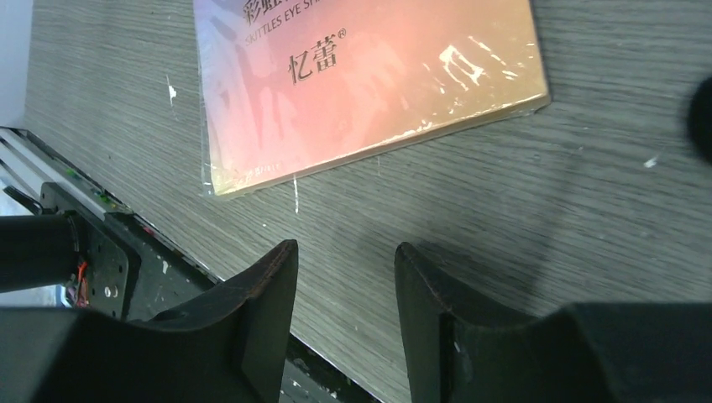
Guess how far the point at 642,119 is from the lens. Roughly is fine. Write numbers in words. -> four inches
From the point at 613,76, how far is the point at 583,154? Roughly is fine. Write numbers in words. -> one inch
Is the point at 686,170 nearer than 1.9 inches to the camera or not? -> no
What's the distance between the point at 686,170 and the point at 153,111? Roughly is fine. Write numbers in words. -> twelve inches
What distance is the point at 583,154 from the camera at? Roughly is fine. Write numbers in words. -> five inches
